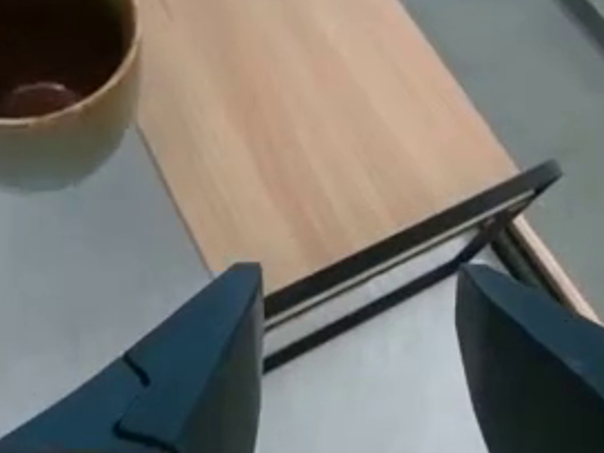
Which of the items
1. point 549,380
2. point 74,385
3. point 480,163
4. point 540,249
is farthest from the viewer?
point 540,249

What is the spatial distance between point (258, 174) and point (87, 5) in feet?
0.439

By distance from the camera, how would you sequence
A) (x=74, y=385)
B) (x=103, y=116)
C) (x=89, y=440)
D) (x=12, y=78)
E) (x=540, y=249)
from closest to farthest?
1. (x=89, y=440)
2. (x=103, y=116)
3. (x=12, y=78)
4. (x=74, y=385)
5. (x=540, y=249)

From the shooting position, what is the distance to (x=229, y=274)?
0.098 metres

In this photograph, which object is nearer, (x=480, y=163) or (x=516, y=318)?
(x=516, y=318)

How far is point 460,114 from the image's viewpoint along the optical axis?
0.452 metres

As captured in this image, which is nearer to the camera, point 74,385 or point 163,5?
point 163,5

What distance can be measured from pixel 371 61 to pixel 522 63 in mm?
1484

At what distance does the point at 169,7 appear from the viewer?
45.2cm

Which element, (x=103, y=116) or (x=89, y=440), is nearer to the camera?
(x=89, y=440)

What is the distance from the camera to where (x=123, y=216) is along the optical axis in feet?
1.818

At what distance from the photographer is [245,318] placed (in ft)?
0.277

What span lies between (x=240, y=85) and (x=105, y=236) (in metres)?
0.181

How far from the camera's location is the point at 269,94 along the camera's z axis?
0.437 meters

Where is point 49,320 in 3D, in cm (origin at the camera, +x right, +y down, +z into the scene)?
(-17.6, 6.5, 51.5)

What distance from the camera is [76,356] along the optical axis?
0.509 m

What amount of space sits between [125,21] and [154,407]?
28.5 centimetres

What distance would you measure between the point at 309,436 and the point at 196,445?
46.8cm

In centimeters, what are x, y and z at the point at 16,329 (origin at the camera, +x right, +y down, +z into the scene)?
(-19.7, 7.1, 50.9)

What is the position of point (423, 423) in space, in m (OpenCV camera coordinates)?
(0.087, 0.140, 0.527)

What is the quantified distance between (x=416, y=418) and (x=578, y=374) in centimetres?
47.4

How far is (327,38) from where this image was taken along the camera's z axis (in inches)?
18.05

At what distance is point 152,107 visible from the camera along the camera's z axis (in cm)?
42.3
